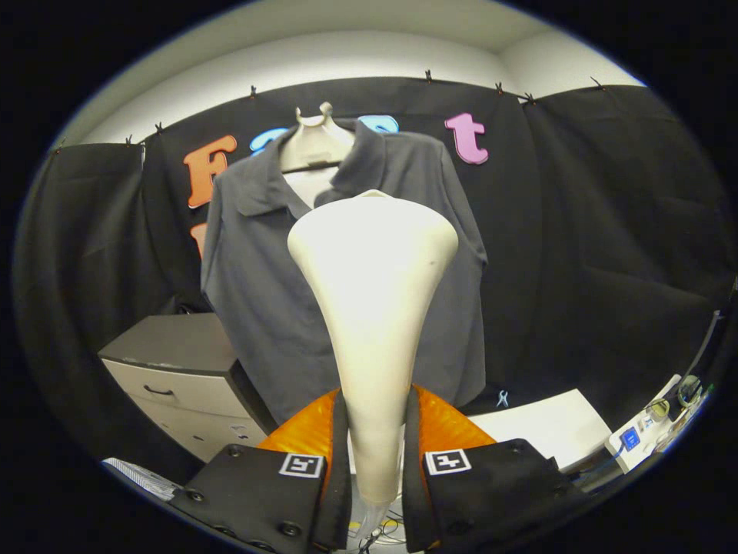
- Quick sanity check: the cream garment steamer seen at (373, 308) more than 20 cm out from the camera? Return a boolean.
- false
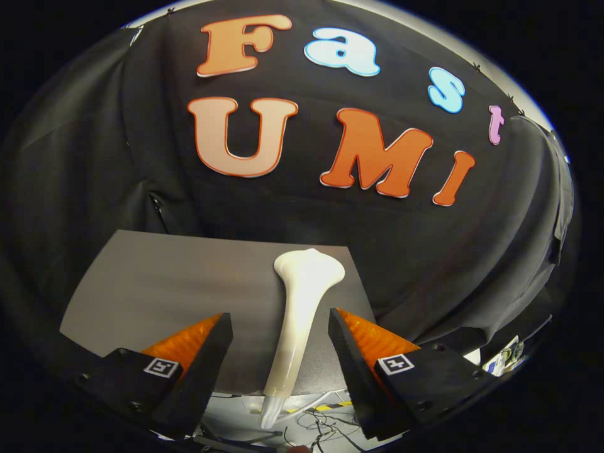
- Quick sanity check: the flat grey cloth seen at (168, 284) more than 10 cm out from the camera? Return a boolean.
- true
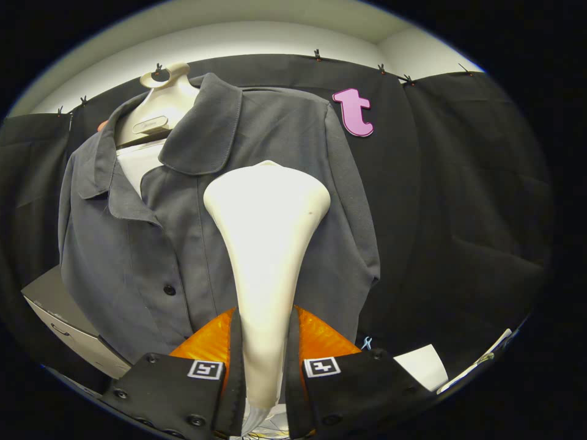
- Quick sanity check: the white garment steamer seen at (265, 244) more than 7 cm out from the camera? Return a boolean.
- true
